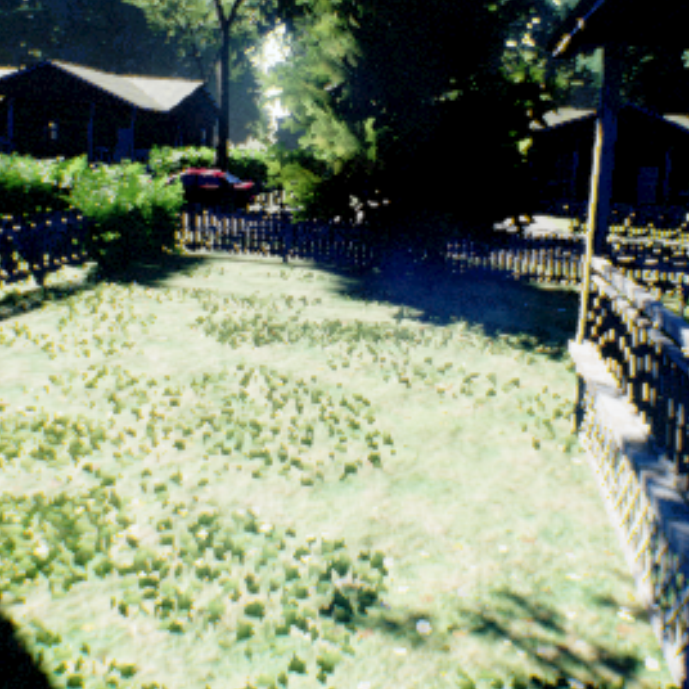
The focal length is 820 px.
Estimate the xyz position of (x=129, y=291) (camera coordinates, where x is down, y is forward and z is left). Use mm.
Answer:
(-1061, 15427, 4018)

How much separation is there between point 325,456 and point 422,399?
8.00ft

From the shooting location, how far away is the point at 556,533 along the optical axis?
735 cm

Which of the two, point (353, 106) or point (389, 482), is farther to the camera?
point (353, 106)

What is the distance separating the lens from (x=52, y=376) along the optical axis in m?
10.2

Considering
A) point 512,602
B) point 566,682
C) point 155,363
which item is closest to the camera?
point 566,682

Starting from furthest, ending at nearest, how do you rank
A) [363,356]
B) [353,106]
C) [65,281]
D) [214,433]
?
1. [353,106]
2. [65,281]
3. [363,356]
4. [214,433]

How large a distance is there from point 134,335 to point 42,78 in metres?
38.6

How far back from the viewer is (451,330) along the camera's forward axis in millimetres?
14781

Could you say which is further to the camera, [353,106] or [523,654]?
[353,106]

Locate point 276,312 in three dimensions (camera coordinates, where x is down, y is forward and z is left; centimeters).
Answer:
(-67, 1514, 125)

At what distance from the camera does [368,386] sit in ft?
36.2

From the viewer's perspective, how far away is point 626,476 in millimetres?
7265

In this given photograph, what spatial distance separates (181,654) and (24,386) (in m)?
5.32

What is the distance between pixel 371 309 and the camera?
1604 centimetres

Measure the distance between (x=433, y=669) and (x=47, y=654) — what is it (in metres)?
2.29

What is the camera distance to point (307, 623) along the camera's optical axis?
18.6 feet

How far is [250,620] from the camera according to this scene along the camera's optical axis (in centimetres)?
577

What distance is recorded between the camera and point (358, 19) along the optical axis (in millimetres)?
17465

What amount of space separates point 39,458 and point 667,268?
6836mm

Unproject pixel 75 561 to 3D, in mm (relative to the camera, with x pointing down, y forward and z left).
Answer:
(1482, 6251, 1918)

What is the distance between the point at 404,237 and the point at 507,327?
4011mm

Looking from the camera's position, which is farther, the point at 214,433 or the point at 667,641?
the point at 214,433
